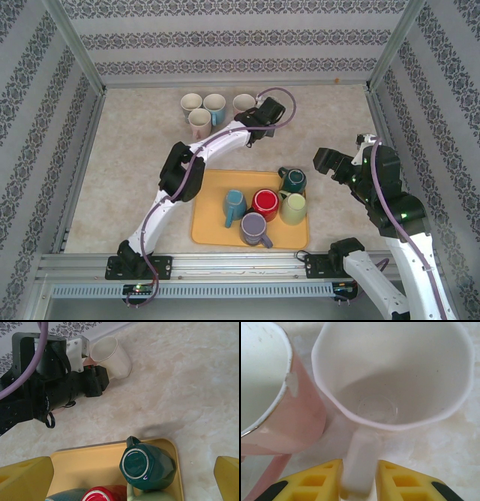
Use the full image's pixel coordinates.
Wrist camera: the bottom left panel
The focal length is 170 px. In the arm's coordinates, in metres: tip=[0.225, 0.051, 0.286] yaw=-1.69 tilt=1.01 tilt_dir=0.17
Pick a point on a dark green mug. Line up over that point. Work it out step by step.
Dark green mug: at (145, 465)
Where the gripper would land: (194, 482)
Error right in the image: about -0.055 m
Error up in the image: about 0.022 m
Image right, in the arm's axes = (cos(yaw), sin(yaw)) = (cos(-1.69), sin(-1.69)) = (-0.119, -0.993)
Image up, in the arm's axes = (-sin(yaw), cos(yaw)) = (0.993, -0.119)
Move = error right * image right + error up * image up = -0.055 * (-0.119, -0.993) + 0.022 * (0.993, -0.119) = (0.028, 0.052) m
New position = tip + move = (0.225, 0.051) + (0.028, 0.052) = (0.253, 0.103) m
Distance to move = sqrt(0.028^2 + 0.052^2) = 0.059 m
Already lined up (within 0.02 m)? 0.059 >= 0.02, so no
